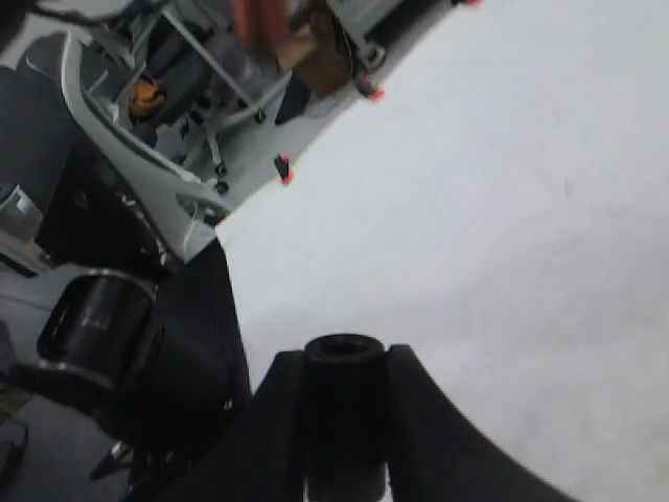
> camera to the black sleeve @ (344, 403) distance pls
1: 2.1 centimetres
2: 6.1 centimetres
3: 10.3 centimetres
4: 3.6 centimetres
3
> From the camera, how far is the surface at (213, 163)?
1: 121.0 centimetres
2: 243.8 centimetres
2
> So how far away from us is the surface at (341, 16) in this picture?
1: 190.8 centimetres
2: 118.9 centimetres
1
